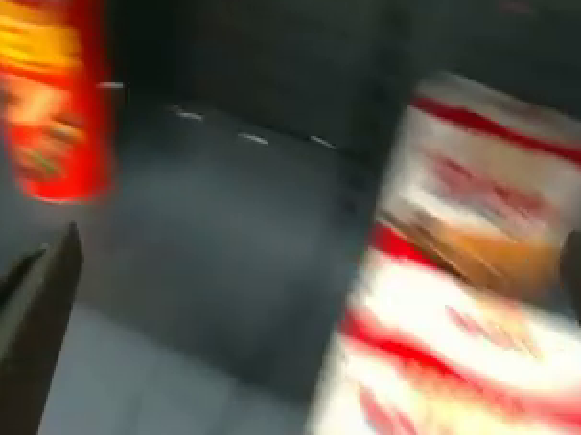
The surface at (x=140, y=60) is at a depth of 48.6 centimeters.
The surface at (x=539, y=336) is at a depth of 23.0 centimeters.
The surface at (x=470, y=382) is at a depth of 23.9 centimeters.
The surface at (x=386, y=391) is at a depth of 25.7 centimeters.
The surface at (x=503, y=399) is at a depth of 23.5 centimeters.
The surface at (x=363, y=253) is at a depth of 44.2 centimeters.
